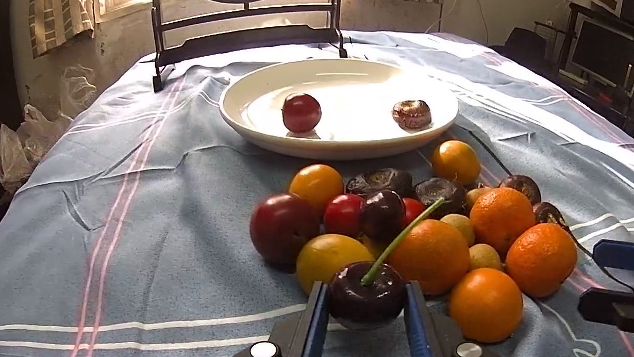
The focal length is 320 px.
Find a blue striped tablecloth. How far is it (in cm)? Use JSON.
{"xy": [111, 236], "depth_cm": 18.3}
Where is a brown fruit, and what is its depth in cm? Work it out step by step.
Pixel: (411, 115)
Edges: (393, 119), (430, 112)
Size in the image = sqrt((430 - 393)^2 + (119 - 112)^2) = 38 px
Real size: about 3.9 cm
Distance from the camera = focal length * real size / size in the image = 320 * 3.9 / 38 = 32.8 cm
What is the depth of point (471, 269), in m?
0.17
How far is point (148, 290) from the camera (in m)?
0.16
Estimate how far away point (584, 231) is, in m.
0.22
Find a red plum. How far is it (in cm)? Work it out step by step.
Pixel: (302, 112)
Edges: (282, 115), (321, 113)
Size in the image = sqrt((321 - 282)^2 + (115 - 113)^2) = 39 px
Real size: about 3.6 cm
Distance from the camera = focal length * real size / size in the image = 320 * 3.6 / 39 = 29.5 cm
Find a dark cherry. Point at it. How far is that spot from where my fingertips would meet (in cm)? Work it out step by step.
Where the fingertips would meet: at (364, 296), depth: about 13.1 cm
Dark cherry: at (367, 295), depth: about 10.5 cm
Forward = object depth - fingertip depth = 10.5 - 13.1 = -2.6 cm
Right of the fingertips: about 0.1 cm
Down from the fingertips: about -0.7 cm
Straight-line distance = sqrt(forward^2 + right^2 + down^2) = sqrt((-2.6)^2 + 0.1^2 + (-0.7)^2) = 2.7 cm
